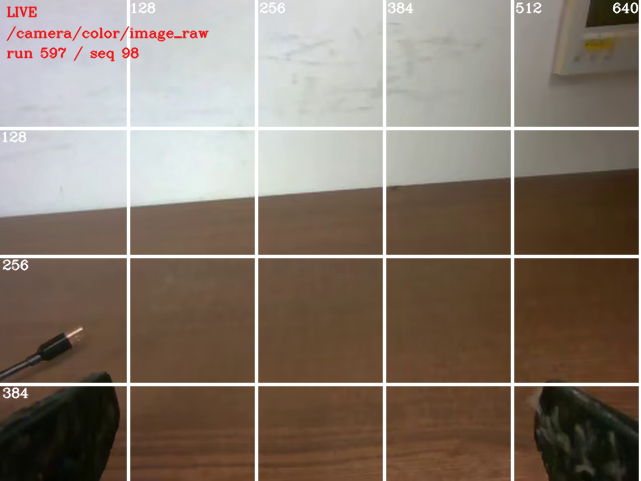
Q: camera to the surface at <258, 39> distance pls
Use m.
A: 0.53 meters.
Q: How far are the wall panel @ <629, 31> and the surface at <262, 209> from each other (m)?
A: 0.52 meters.
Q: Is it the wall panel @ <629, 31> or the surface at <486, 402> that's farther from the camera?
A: The wall panel @ <629, 31>.
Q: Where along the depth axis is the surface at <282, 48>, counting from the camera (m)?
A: 0.53 meters.
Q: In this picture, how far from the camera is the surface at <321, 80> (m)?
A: 0.55 meters.
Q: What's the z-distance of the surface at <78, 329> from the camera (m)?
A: 0.40 meters.
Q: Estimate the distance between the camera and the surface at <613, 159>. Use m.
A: 0.62 meters.
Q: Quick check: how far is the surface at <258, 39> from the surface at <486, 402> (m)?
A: 0.47 meters.
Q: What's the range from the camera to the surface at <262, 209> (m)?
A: 0.59 meters.
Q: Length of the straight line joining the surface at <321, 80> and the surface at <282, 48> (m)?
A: 0.06 meters.
